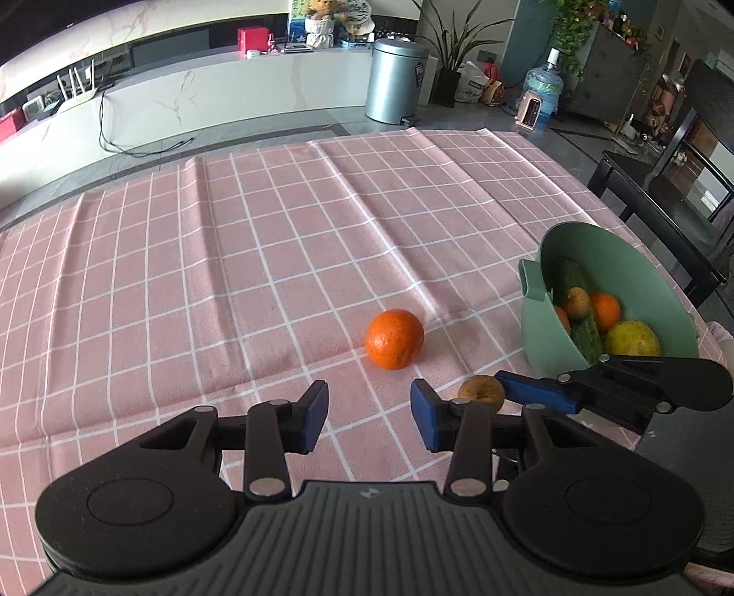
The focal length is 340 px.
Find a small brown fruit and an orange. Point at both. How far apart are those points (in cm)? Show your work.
Small brown fruit: pixel (480, 388), depth ~ 18.4 cm
Orange: pixel (393, 340), depth ~ 22.4 cm
Difference in the image plane ~ 5.3 cm
Depth difference = 22.4 - 18.4 = 4.0 cm
Total distance = sqrt(difference in the image plane**2 + depth difference**2) = sqrt(5.3**2 + 4.0**2) = 6.6 cm
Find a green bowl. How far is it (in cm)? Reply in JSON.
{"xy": [618, 270], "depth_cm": 28.8}
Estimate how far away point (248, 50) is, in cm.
116.5
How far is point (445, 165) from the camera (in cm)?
44.9
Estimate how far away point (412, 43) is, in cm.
121.4
